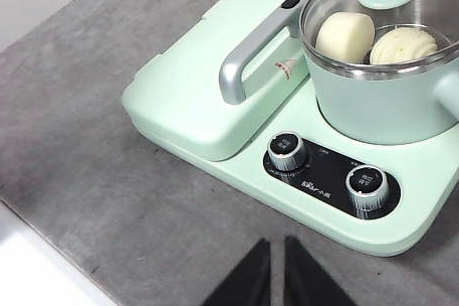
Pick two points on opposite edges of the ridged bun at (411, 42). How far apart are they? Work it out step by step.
Physical size ≈ 5.4 cm
Opposite edges: (371, 50), (435, 39)
Size in the image = √((435 − 371)² + (50 − 39)²) = 65 px
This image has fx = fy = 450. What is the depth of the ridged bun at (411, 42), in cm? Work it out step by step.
Distance from the camera = focal length × physical size / size in the image = 450 × 5.4 / 65 = 37.4 cm
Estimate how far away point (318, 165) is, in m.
0.41
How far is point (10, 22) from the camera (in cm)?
137.6
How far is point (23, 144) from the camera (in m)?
0.63
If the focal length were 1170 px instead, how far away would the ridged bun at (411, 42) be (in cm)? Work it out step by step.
Distance from the camera = focal length × physical size / size in the image = 1170 × 5.4 / 65 = 97.2 cm
